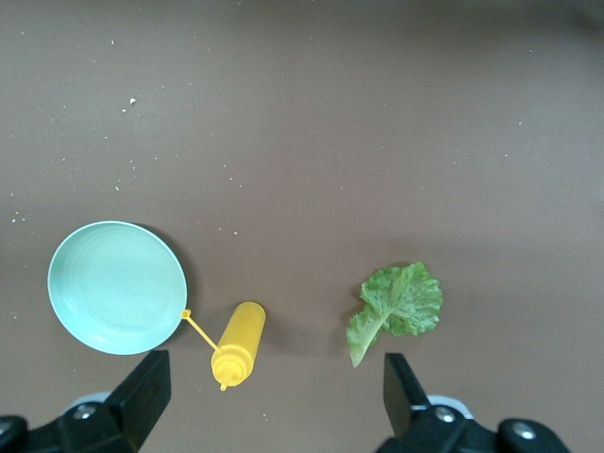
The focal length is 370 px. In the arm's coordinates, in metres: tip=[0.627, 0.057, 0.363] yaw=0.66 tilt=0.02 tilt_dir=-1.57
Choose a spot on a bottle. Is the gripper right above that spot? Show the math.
Bottle: pixel (233, 358)
Where the gripper would land: (298, 235)
Error right in the picture ~ -0.069 m
Error up in the picture ~ -0.111 m
Picture right, in the arm's axes = (cos(yaw), sin(yaw)) = (cos(0.66), sin(0.66)) = (0.790, 0.613)
Picture up, in the arm's axes = (-sin(yaw), cos(yaw)) = (-0.613, 0.790)
Move = error right * picture right + error up * picture up = -0.069 * (0.790, 0.613) + (-0.111) * (-0.613, 0.790) = (0.014, -0.130) m
New position = tip + move = (0.627, 0.057) + (0.014, -0.130) = (0.641, -0.073) m
Length of the move = sqrt(0.014**2 + (-0.130)**2) = 0.131 m
Lined up (within 0.02 m)? 0.131 >= 0.02, so no
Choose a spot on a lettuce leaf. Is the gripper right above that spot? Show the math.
Lettuce leaf: pixel (401, 296)
Where the gripper would land: (298, 235)
Error right in the picture ~ 0.146 m
Error up in the picture ~ -0.087 m
Picture right, in the arm's axes = (cos(yaw), sin(yaw)) = (cos(0.66), sin(0.66)) = (0.790, 0.613)
Picture up, in the arm's axes = (-sin(yaw), cos(yaw)) = (-0.613, 0.790)
Move = error right * picture right + error up * picture up = 0.146 * (0.790, 0.613) + (-0.087) * (-0.613, 0.790) = (0.169, 0.021) m
New position = tip + move = (0.627, 0.057) + (0.169, 0.021) = (0.796, 0.078) m
Length of the move = sqrt(0.169**2 + 0.021**2) = 0.170 m
Lined up (within 0.02 m)? 0.170 >= 0.02, so no
